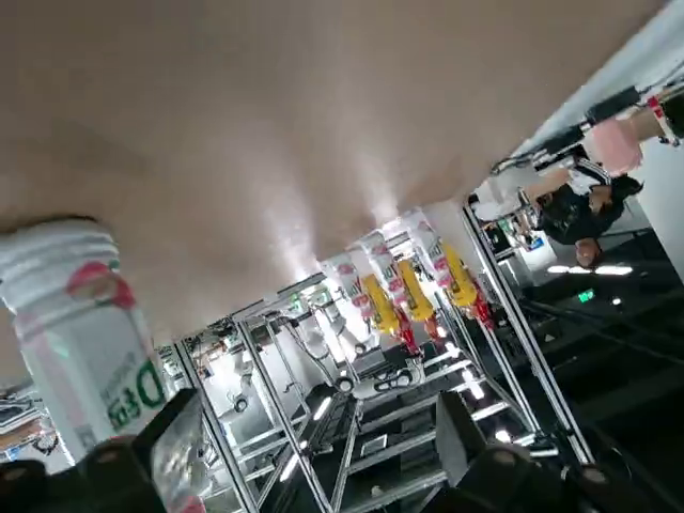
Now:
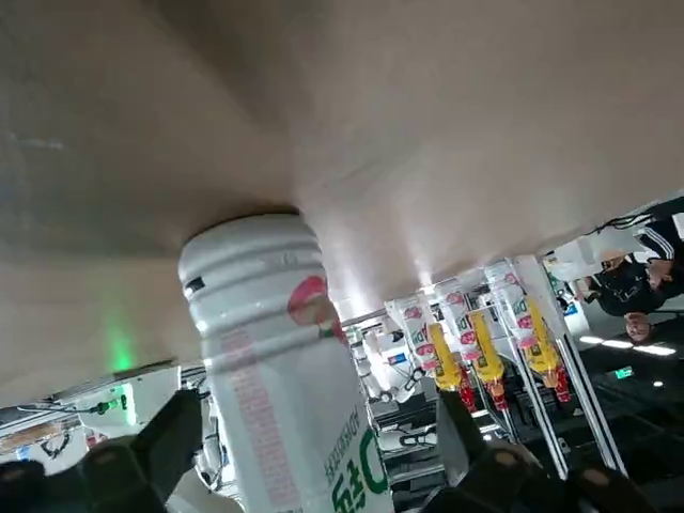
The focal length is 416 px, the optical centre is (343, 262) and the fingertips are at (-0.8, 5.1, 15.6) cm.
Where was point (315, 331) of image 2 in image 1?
[91, 303]
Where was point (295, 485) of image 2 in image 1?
[82, 409]
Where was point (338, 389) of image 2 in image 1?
[114, 340]
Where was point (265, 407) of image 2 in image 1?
[54, 360]
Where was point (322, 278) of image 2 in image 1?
[104, 263]
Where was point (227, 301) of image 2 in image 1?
[18, 291]
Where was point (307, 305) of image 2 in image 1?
[85, 284]
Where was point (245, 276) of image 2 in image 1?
[27, 271]
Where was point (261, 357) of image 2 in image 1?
[46, 326]
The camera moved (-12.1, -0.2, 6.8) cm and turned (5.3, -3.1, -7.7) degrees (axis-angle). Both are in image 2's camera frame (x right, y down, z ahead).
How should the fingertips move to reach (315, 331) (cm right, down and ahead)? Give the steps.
Same point in image 1: (91, 303)
Lens distortion: small
With the camera's turn undone = (91, 303) rotated by (-5.3, 3.1, 7.7) degrees = (113, 308)
Shift in x = 113 - 315 = -202 px
Pixels from centre = 113 - 343 = -230 px
Depth = (focal length * move right - pixels from centre * move ahead) / shift = (416 * (-12.1) - (-230) * 6.8) / (-202) = (-5033.6 - (-1564)) / (-202) = -3469.6 / (-202) = 17.2 cm
Right of the camera = (x - centre x) * depth / focal length = (315 - 343) * 17.2 / 416 = -1.2 cm
Down from the camera = (y - centre y) * depth / focal length = (331 - 262) * 17.2 / 416 = 2.9 cm
Offset = (right, down, depth) - fingertips = (-1.2, 2.9, 17.2) - (-0.8, 5.1, 15.6) = (-0.4, -2.2, 1.6) cm
Between the fingers? no
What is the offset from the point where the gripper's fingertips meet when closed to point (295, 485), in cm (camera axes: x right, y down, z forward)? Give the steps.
Same point in image 1: (82, 409)
Lens distortion: small
With the camera's turn undone = (82, 409) rotated by (-5.3, 3.1, 7.7) degrees = (85, 412)
Shift in x = 85 - 295 = -210 px
Pixels from centre = 85 - 343 = -258 px
Depth = (focal length * move right - pixels from centre * move ahead) / shift = (416 * (-12.1) - (-258) * 6.8) / (-210) = (-5033.6 - (-1754.4)) / (-210) = -3279.2 / (-210) = 15.6 cm
Right of the camera = (x - centre x) * depth / focal length = (295 - 343) * 15.6 / 416 = -1.8 cm
Down from the camera = (y - centre y) * depth / focal length = (485 - 262) * 15.6 / 416 = 8.4 cm
Offset = (right, down, depth) - fingertips = (-1.8, 8.4, 15.6) - (-0.8, 5.1, 15.6) = (-1.0, 3.3, 0.0) cm
Between the fingers? no
